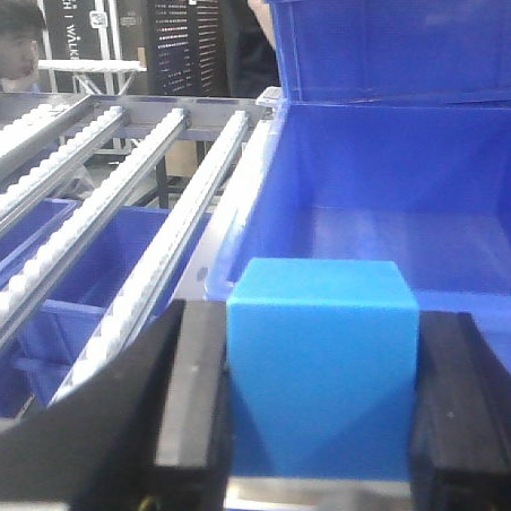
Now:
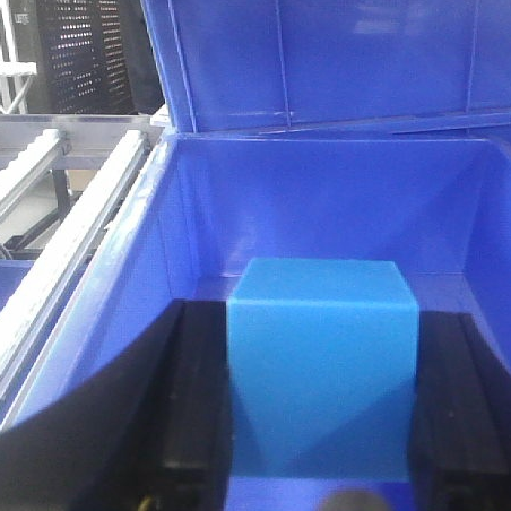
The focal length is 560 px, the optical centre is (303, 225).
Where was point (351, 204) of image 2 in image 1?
[410, 155]
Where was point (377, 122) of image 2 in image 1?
[432, 95]
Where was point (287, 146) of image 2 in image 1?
[366, 111]
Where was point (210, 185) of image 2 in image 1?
[310, 139]
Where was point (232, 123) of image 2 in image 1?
[326, 95]
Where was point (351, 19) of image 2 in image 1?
[415, 20]
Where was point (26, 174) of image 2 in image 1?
[161, 143]
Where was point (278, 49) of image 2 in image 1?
[363, 42]
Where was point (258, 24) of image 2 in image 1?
[349, 24]
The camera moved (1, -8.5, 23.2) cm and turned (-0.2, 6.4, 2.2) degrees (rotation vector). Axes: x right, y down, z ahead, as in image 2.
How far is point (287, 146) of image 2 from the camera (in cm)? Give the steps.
Match in image 1: (366, 111)
Lens distortion: small
With the camera's turn undone = (366, 111) rotated by (0.2, -6.4, -2.2) degrees = (299, 109)
Disparity in y = 109 - 146 = -37 px
Pixels from centre = 109 - 225 = -116 px
Depth = (focal length * move down - pixels from centre * move ahead) / disparity = (560 * (-8.5) - (-116) * 23.2) / (-37) = (-4760 - (-2691.2)) / (-37) = -2068.8 / (-37) = 55.9 cm
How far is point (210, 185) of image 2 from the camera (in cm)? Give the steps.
Match in image 1: (310, 139)
Lens distortion: small
With the camera's turn undone = (310, 139) rotated by (0.2, -6.4, -2.2) degrees = (244, 138)
Disparity in y = 138 - 185 = -47 px
Pixels from centre = 138 - 225 = -87 px
Depth = (focal length * move down - pixels from centre * move ahead) / disparity = (560 * (-8.5) - (-87) * 23.2) / (-47) = (-4760 - (-2018.4)) / (-47) = -2741.6 / (-47) = 58.3 cm
